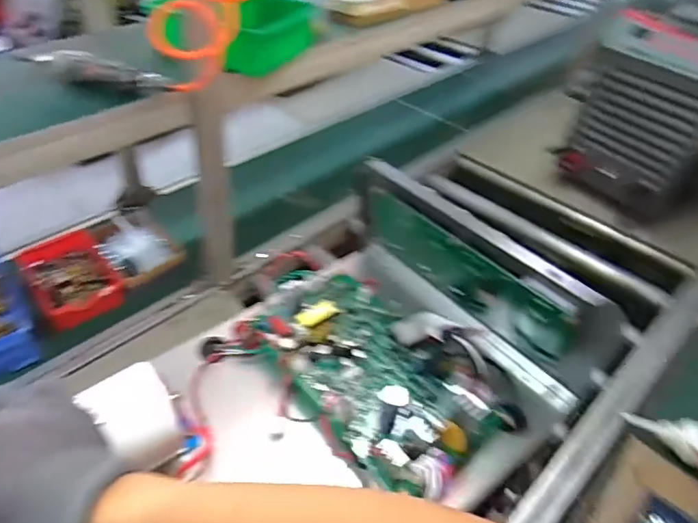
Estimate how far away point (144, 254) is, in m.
1.00
